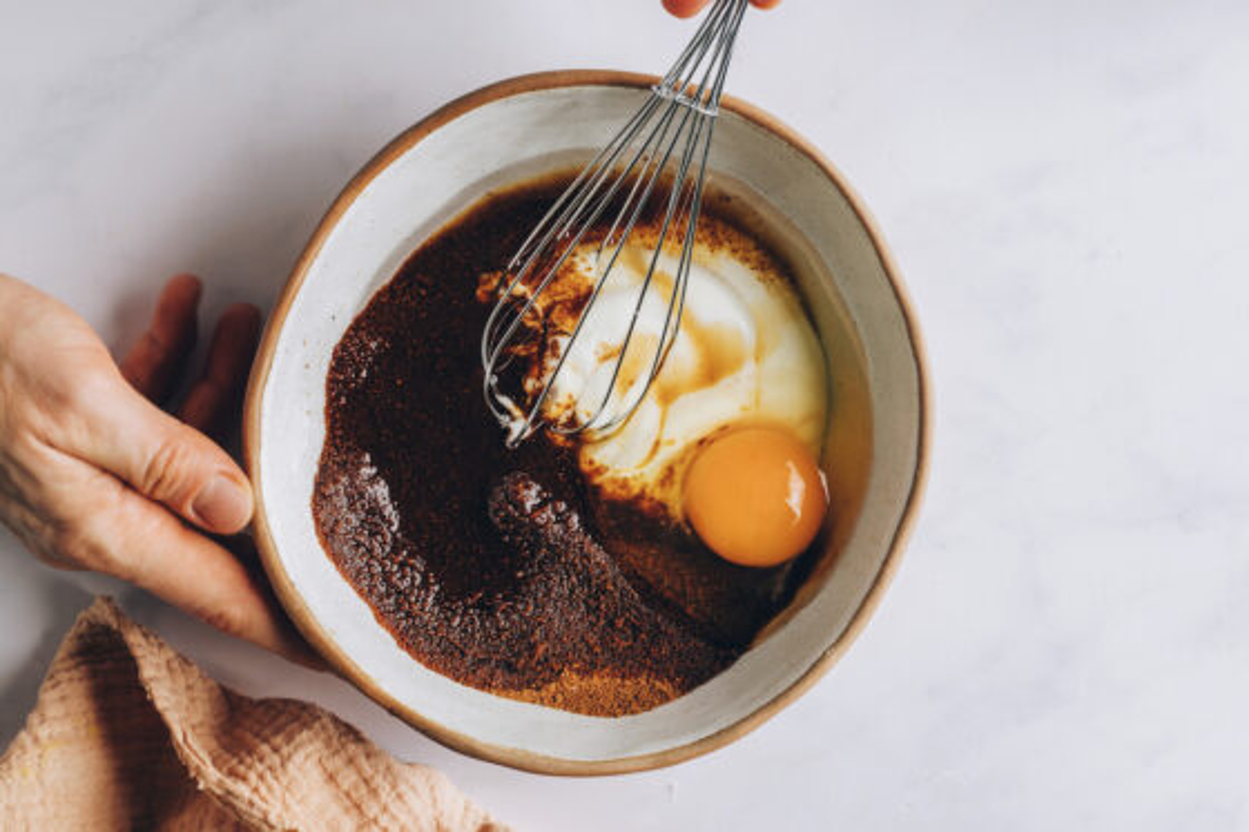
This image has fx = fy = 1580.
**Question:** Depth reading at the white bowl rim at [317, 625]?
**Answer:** 0.460m

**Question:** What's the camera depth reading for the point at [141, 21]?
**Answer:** 0.500m

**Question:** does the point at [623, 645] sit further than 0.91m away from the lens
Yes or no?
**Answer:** No

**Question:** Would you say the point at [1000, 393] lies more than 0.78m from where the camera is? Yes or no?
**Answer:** No

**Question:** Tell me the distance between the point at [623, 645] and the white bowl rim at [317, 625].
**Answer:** 0.097m

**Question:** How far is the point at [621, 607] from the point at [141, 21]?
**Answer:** 0.240m

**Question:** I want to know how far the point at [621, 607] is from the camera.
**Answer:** 0.497m

